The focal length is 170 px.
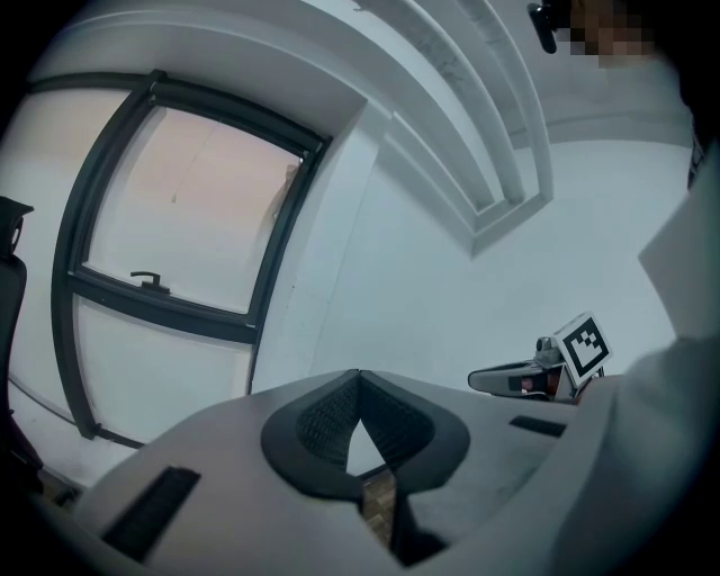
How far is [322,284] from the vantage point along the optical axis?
0.423 m

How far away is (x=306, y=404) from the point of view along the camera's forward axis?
6.6 centimetres

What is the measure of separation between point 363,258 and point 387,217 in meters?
0.182

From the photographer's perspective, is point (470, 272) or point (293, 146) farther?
point (470, 272)

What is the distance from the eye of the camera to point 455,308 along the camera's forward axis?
0.945 m

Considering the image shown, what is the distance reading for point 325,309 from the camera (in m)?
0.438

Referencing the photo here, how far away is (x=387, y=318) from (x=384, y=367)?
0.686 feet

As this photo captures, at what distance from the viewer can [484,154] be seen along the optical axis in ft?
2.134

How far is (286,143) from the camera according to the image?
1.807 ft

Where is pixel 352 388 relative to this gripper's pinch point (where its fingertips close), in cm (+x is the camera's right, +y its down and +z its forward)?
(-1.2, 0.8, -1.5)

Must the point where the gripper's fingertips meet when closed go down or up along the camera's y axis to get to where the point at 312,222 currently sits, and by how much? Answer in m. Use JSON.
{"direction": "up", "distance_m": 0.219}

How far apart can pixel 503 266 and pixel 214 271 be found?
4.842ft

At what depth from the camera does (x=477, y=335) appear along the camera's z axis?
890mm

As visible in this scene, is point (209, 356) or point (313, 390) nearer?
point (313, 390)

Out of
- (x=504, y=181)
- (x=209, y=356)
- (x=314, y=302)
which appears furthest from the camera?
(x=504, y=181)

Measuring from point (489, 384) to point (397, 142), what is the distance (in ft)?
2.723

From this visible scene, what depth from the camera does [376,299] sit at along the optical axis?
58.9 centimetres

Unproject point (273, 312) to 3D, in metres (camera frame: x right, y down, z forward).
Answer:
(-0.260, 0.074, 0.486)

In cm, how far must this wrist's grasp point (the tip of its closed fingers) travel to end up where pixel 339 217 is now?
40.1

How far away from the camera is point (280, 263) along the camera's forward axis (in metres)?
0.599

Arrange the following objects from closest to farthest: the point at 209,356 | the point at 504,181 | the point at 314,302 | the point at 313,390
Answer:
the point at 313,390 < the point at 314,302 < the point at 209,356 < the point at 504,181

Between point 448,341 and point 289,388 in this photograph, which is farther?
point 448,341

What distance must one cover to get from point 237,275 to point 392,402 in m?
0.716

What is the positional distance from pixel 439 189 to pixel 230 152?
3.165 ft

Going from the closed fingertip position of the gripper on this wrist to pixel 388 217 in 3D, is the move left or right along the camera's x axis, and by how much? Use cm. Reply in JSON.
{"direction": "right", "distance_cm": 9.9}

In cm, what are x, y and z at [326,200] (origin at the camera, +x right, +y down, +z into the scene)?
(-8.2, -22.2, 40.0)

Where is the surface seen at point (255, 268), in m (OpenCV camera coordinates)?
(-0.414, -0.080, 0.622)
